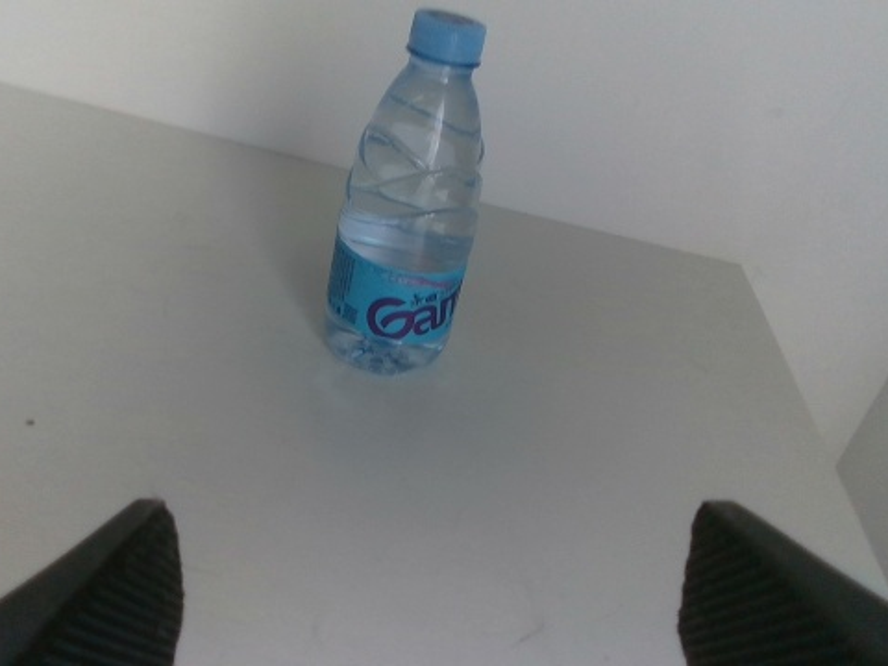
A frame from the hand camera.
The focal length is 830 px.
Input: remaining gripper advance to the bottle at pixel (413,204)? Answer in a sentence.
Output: The remaining forward travel before the fingers are even with the bottle at pixel (413,204) is 10.7 in.
